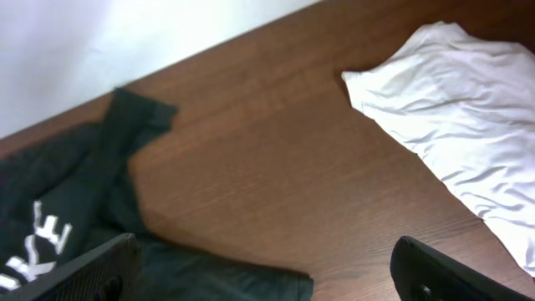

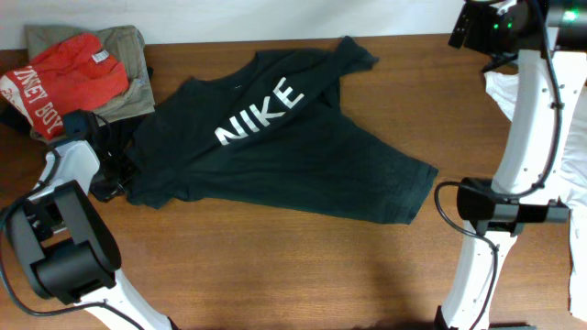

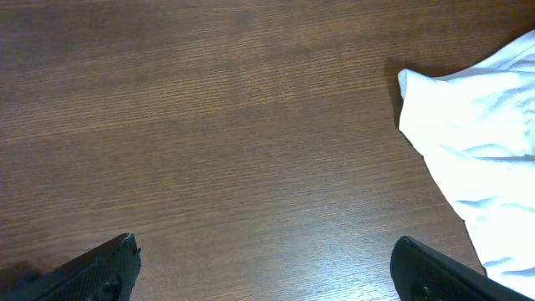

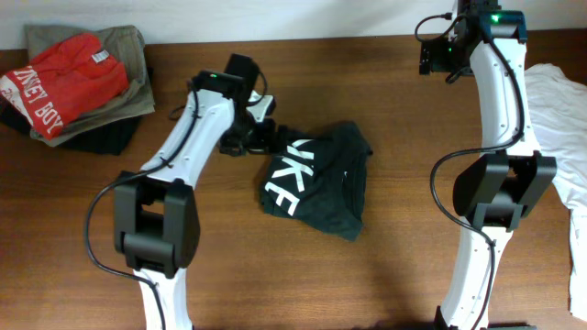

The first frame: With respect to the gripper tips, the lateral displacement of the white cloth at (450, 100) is 28.2 cm right.
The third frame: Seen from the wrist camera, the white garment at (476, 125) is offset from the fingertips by 21.6 cm right.
